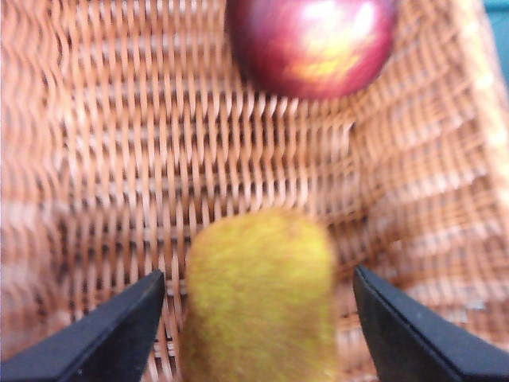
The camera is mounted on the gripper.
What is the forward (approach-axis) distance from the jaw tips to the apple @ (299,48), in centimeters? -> Estimated 3.2 cm.
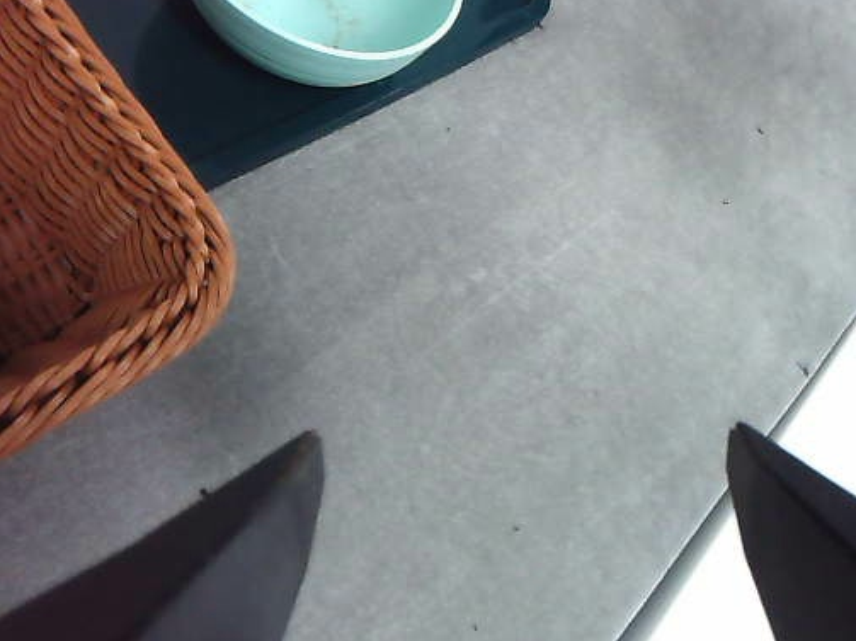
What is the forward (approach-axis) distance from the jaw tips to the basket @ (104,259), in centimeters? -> Estimated 13.7 cm.
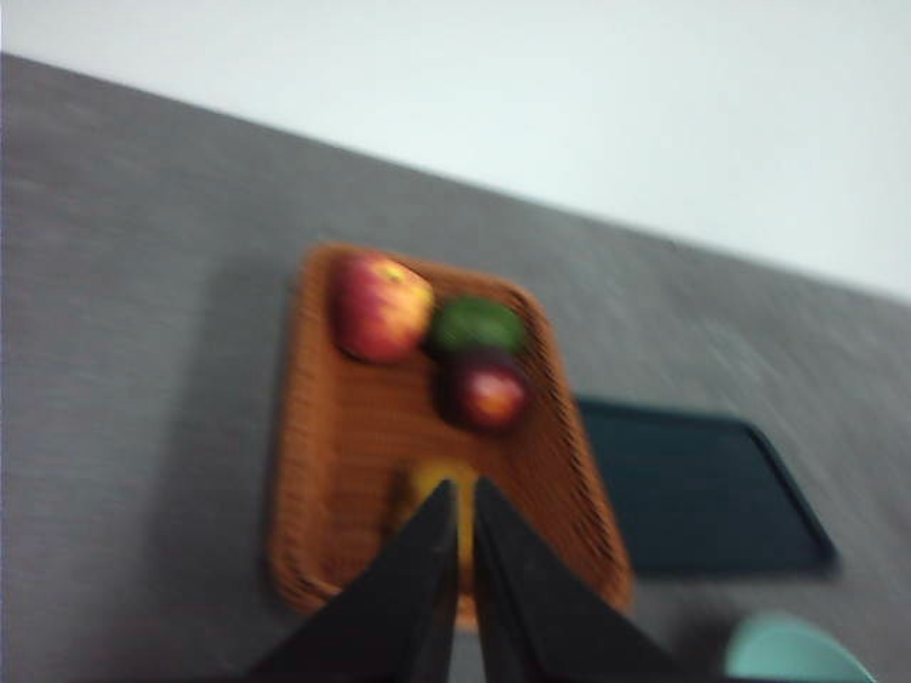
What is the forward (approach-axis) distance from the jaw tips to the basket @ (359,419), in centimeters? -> Estimated 28.8 cm.
